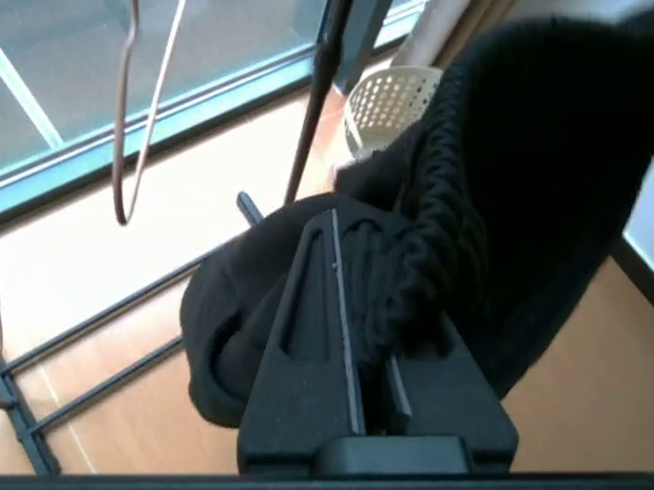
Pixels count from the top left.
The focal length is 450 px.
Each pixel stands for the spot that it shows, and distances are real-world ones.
What's the straight distance from the spot at [587, 317] over to the spot at [552, 444]?
Approx. 0.41 m.
Estimate the camera's range to the spot at [96, 268].
Approx. 1.13 m.
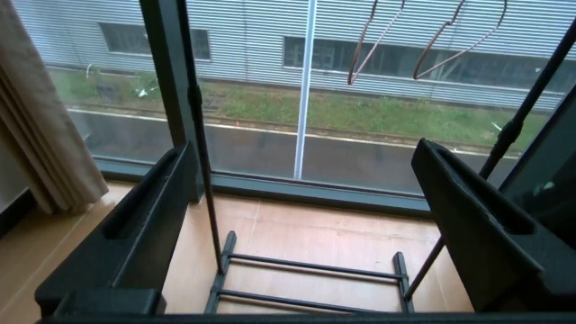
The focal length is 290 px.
What's the straight distance from the spot at [89, 80] over to the spot at [222, 256]?
Approx. 0.97 m.
Estimate the camera's range to the spot at [346, 233].
Approx. 1.34 m.
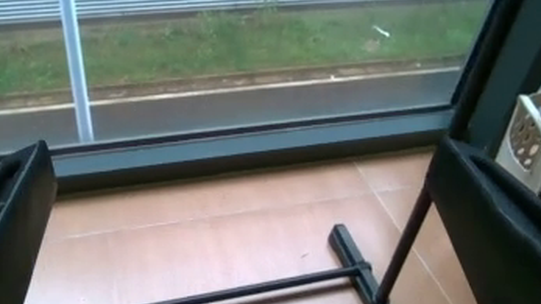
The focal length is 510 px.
What's the straight distance from the spot at [335, 142] over to the spot at [482, 27]?
Approx. 0.43 m.
Estimate the camera's range to the spot at [335, 142].
Approx. 1.31 m.
